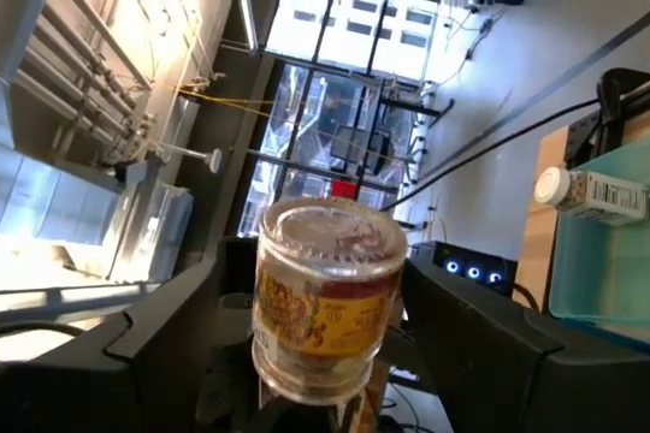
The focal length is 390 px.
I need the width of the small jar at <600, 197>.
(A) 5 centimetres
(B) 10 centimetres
A
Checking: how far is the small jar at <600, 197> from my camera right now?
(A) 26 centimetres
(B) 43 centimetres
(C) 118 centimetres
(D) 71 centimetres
B
